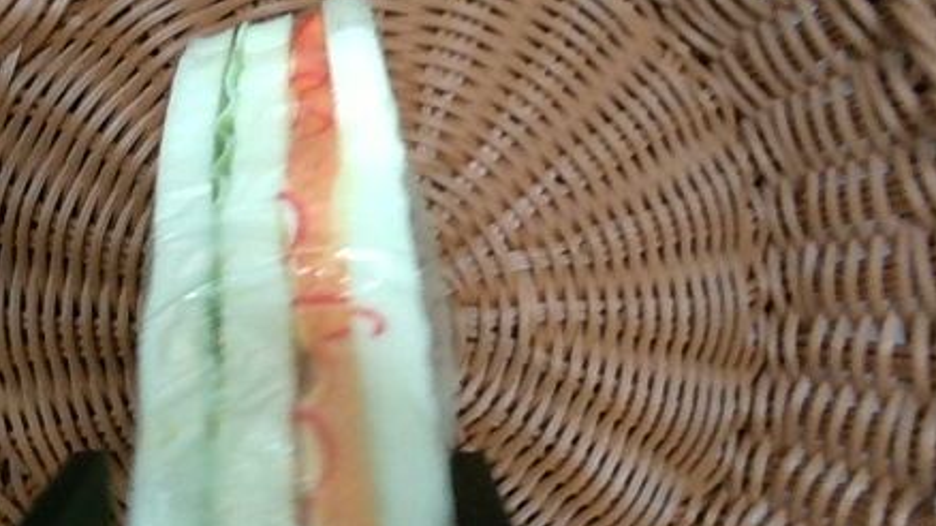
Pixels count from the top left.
The Euclidean distance from the gripper fingertips to the reddish-brown wicker basket at pixel (712, 129) is 5.7 inches.
